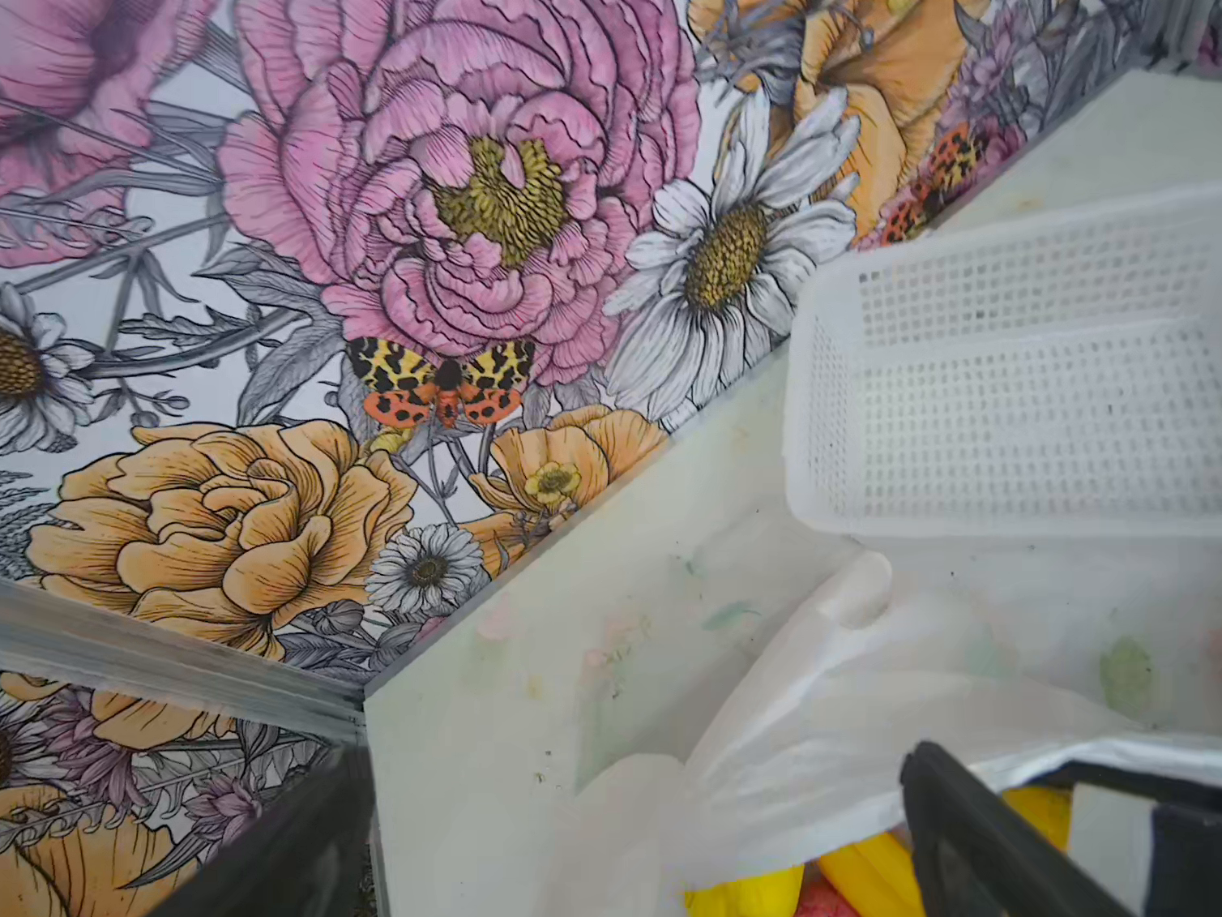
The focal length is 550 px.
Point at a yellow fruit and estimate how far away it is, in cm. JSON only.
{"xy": [769, 893], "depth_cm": 32.0}
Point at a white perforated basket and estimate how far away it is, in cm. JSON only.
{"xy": [1147, 366], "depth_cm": 44.9}
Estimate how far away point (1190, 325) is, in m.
0.451
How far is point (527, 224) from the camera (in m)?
0.444
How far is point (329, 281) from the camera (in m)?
0.405
